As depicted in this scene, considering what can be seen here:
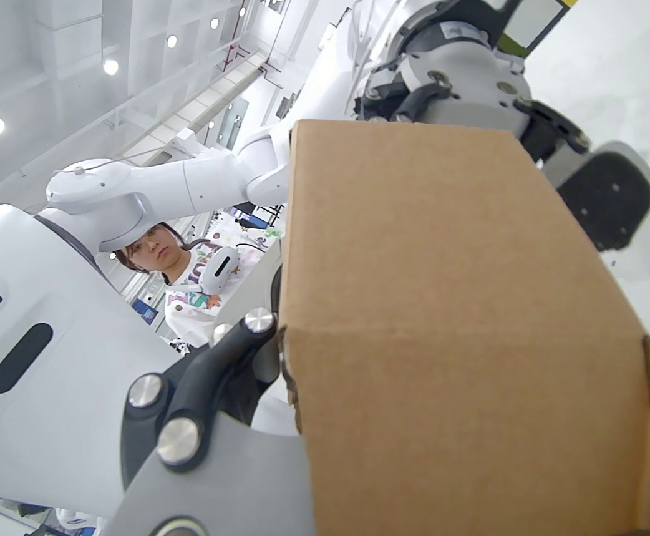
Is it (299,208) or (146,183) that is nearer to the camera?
(299,208)

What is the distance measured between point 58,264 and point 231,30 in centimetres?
763.0

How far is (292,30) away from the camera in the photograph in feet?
18.771

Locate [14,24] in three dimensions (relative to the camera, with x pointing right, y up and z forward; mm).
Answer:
(-3714, 2858, 2702)

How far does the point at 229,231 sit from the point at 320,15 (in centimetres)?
674.7

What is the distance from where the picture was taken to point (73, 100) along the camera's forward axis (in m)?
3.819

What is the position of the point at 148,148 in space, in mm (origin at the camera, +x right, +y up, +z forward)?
(-3259, 2191, 5019)

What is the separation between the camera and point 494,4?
6.12 inches

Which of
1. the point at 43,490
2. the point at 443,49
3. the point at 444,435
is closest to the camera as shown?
the point at 444,435

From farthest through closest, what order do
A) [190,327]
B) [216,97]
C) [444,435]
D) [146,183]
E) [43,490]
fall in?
[216,97], [190,327], [146,183], [43,490], [444,435]

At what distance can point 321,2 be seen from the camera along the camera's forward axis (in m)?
5.296

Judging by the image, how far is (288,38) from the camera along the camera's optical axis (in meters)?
5.804

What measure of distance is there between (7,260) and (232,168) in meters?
0.297

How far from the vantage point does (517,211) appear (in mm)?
84

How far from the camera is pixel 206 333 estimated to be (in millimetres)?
823

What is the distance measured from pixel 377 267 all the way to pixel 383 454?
3.7 centimetres

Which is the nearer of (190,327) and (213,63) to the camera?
(190,327)

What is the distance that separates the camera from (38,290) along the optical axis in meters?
0.275

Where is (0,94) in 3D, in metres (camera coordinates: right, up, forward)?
(-4.041, 2.106, 2.966)

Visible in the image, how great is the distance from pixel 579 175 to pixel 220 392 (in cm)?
17.8

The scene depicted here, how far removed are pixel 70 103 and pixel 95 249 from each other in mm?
5399

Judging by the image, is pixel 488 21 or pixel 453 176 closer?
pixel 453 176

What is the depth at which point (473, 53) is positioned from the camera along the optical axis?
0.516 feet
